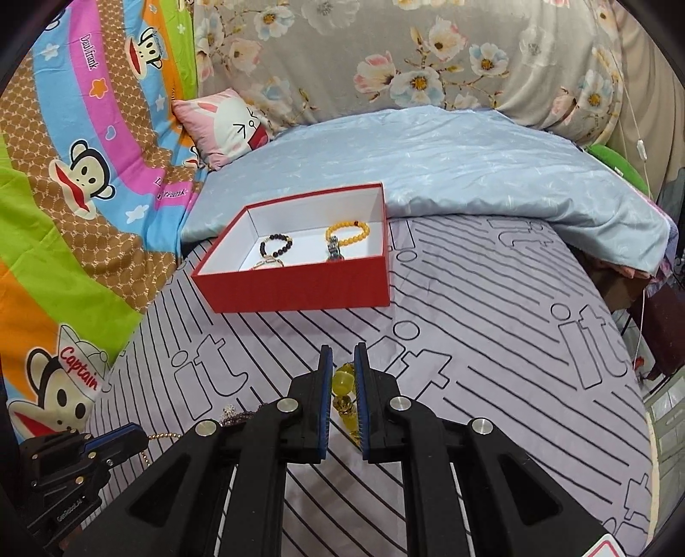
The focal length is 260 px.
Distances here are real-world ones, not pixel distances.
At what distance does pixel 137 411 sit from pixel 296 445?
299 mm

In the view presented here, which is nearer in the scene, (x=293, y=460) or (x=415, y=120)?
(x=293, y=460)

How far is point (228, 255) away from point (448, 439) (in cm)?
37.1

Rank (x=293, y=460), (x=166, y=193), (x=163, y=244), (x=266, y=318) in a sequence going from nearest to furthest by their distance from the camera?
(x=293, y=460) < (x=266, y=318) < (x=163, y=244) < (x=166, y=193)

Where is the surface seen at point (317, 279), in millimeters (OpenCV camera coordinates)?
(-26, -9, 260)

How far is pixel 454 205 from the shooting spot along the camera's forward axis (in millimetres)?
368

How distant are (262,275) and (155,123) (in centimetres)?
79.4

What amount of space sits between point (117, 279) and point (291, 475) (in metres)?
0.494

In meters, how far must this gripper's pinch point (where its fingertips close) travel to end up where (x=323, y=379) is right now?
0.036

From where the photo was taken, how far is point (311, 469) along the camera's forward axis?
0.171 metres

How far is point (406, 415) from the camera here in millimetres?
73

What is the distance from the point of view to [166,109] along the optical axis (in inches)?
23.85

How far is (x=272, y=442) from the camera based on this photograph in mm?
62

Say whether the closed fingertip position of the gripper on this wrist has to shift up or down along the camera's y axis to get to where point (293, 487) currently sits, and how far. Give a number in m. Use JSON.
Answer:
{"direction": "down", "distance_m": 0.118}

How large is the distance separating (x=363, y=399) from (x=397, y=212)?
0.352 meters

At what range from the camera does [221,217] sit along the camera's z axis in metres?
0.467

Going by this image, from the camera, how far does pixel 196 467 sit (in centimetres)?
4.9

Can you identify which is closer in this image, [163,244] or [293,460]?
[293,460]

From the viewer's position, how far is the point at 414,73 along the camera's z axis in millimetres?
768

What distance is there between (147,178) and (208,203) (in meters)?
0.228

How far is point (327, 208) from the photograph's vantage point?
40.2 centimetres

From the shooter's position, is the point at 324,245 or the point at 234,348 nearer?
the point at 234,348

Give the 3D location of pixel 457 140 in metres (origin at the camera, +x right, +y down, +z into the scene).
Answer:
(0.321, -0.419, 0.618)

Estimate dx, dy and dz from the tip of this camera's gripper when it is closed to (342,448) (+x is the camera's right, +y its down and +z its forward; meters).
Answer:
(-0.002, 0.089, 0.052)

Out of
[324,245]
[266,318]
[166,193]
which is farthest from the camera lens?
[166,193]

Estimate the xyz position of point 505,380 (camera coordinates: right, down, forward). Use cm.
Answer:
(13.8, 7.8, 18.7)

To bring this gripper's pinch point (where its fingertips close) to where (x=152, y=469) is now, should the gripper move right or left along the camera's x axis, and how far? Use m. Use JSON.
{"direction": "left", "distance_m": 0.052}
